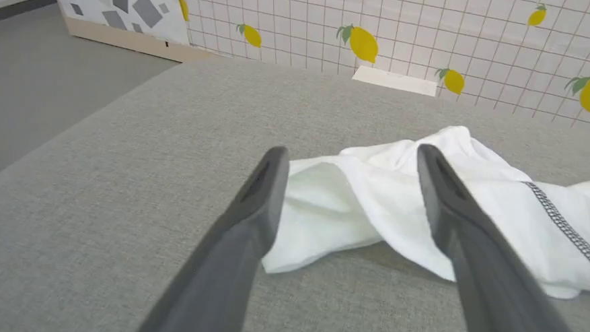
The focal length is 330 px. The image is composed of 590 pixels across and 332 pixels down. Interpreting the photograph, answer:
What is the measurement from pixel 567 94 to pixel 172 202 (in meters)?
0.898

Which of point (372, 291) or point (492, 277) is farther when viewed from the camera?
point (372, 291)

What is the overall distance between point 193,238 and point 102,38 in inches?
51.08

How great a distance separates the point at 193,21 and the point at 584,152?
3.428 feet

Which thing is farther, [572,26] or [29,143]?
[29,143]

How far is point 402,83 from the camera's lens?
2.663 ft

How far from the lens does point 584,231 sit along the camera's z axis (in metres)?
0.177

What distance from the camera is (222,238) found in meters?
0.077

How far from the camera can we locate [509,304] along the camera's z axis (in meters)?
0.057

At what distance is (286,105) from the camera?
13.43 inches

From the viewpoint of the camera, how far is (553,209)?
0.611ft

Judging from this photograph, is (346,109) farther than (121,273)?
Yes

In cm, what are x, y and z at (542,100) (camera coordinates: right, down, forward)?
(62.1, -16.3, 73.5)

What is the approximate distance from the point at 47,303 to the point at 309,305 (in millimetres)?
140

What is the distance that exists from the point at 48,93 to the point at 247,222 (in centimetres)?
121.9

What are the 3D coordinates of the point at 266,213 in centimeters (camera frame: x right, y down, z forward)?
(-0.7, 1.2, 8.8)

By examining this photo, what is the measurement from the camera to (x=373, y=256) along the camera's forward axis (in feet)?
0.676

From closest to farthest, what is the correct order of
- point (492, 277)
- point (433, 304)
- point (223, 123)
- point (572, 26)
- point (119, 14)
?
point (492, 277)
point (433, 304)
point (223, 123)
point (572, 26)
point (119, 14)

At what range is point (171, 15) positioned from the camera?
3.421 ft

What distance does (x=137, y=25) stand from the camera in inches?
44.48

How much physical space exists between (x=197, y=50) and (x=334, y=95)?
0.868m

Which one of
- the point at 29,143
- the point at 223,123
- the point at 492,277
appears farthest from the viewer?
the point at 29,143

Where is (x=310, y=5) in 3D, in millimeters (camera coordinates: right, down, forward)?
(39, -424, 835)
